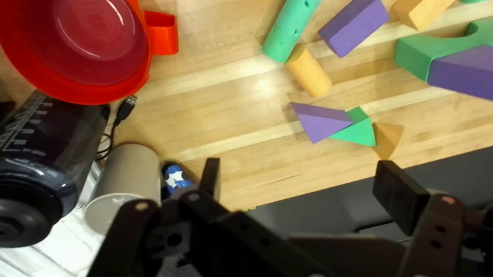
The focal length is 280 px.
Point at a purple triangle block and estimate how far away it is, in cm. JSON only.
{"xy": [323, 120], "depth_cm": 44.9}
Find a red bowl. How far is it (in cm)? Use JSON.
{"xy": [152, 35], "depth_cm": 28.8}
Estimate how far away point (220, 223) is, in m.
0.090
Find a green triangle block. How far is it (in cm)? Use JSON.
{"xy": [358, 129], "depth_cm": 47.0}
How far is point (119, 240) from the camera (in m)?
0.088
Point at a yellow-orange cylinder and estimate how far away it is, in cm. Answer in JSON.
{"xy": [308, 71], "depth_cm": 38.6}
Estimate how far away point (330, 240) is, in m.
0.093
